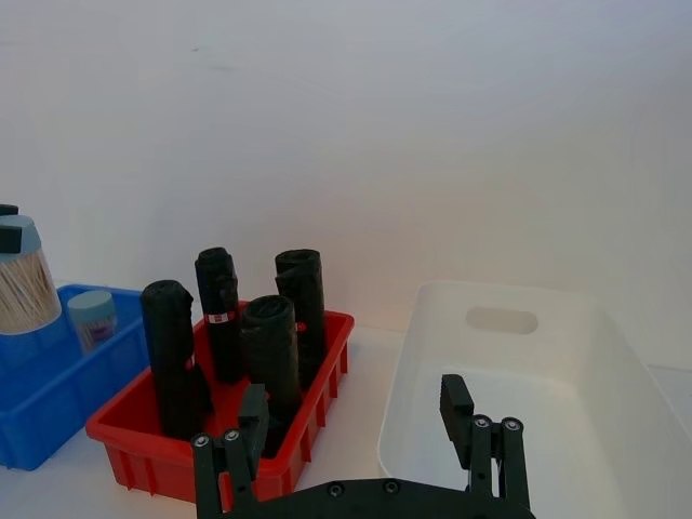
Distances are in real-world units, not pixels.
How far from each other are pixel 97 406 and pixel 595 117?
2.031 ft

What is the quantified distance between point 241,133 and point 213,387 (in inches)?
12.96

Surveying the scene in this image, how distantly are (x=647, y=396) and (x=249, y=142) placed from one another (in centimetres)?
51.4

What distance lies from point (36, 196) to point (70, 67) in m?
0.240

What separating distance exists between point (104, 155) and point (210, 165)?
0.182 m

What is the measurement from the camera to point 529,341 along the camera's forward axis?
490 millimetres

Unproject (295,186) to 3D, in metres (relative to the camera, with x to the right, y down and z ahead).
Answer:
(-0.066, -0.100, 0.579)

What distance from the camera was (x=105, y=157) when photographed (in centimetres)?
64.7

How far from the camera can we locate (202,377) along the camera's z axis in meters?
0.419

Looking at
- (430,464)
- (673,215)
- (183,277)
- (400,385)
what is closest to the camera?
(400,385)

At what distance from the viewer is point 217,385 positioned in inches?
19.67

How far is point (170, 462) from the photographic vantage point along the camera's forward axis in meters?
0.326

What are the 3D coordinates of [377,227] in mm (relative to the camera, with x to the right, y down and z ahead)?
(45, -43, 568)

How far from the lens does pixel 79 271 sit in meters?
0.755

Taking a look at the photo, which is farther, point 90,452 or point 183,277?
point 183,277

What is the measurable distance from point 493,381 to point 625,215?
240 millimetres

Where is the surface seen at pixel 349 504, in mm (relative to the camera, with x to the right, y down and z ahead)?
(1, 64, 111)

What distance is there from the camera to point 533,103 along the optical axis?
1.511ft

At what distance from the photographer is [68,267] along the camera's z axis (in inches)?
29.92

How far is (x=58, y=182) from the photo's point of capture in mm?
689

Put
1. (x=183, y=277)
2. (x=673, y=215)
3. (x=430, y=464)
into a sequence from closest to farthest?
(x=430, y=464), (x=673, y=215), (x=183, y=277)

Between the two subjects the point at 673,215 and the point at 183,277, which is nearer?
the point at 673,215

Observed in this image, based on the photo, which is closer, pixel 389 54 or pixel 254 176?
pixel 389 54
